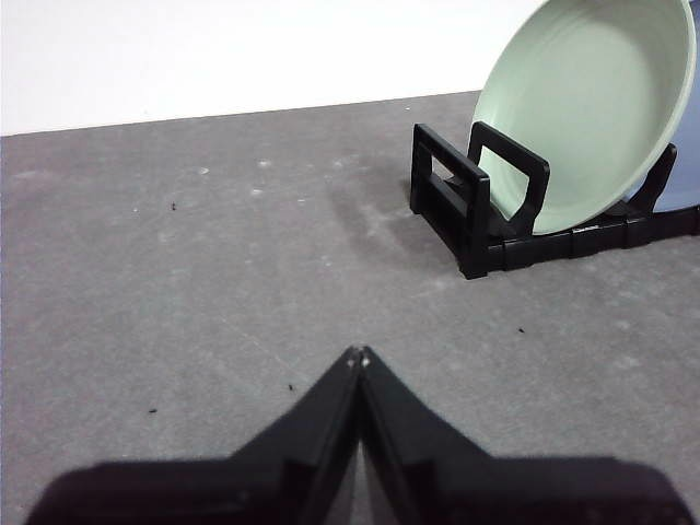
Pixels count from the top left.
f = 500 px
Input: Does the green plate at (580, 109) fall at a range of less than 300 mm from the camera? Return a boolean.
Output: false
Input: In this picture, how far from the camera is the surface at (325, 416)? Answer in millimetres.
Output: approximately 92 mm
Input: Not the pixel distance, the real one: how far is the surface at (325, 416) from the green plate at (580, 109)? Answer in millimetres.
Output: approximately 365 mm
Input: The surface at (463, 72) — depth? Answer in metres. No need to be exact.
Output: approximately 0.75 m
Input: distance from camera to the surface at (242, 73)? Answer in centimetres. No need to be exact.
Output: approximately 67 cm
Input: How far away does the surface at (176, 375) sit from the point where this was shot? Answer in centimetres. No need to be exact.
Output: approximately 28 cm
